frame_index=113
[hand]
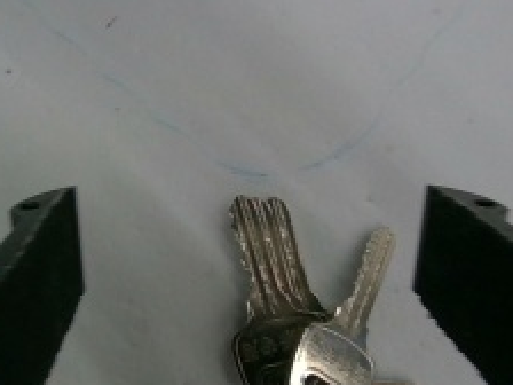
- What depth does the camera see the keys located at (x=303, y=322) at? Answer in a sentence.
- It's about 12.8 cm away.
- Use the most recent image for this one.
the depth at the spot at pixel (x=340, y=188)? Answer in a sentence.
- Its depth is about 14.2 cm.
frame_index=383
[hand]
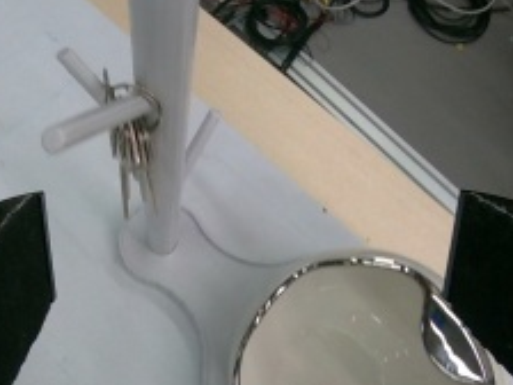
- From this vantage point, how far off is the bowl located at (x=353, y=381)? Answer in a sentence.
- Its depth is about 31.9 cm.
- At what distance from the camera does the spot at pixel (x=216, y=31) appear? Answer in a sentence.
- It's about 44.9 cm away.
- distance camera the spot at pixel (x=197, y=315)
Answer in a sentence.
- The spot at pixel (x=197, y=315) sits about 31.5 cm away.
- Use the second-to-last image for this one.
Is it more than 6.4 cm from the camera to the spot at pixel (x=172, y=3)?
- Yes.
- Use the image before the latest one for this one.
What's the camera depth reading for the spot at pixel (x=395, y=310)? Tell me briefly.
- About 13.9 cm.
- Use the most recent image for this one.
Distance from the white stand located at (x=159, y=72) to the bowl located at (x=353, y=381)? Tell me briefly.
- About 24.5 cm, straight-line.
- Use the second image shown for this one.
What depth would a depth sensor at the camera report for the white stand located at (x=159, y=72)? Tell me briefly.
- 15.2 cm or so.
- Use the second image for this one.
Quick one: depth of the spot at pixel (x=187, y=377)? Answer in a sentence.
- It's roughly 31.2 cm from the lens.
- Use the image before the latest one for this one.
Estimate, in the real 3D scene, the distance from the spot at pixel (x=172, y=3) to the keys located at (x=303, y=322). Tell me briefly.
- About 9.6 cm, straight-line.
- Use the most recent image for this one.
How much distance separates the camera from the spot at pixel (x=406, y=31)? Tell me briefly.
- Approximately 138.0 cm.
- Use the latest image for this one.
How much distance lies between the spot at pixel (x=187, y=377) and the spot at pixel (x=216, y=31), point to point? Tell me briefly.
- About 29.7 cm apart.
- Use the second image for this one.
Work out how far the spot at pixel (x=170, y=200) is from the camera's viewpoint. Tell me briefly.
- 25.1 cm.
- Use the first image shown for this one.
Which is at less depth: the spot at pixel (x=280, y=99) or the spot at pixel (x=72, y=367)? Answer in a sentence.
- The spot at pixel (x=72, y=367) is nearer.
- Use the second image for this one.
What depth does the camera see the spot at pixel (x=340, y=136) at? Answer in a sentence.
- The depth is 42.7 cm.
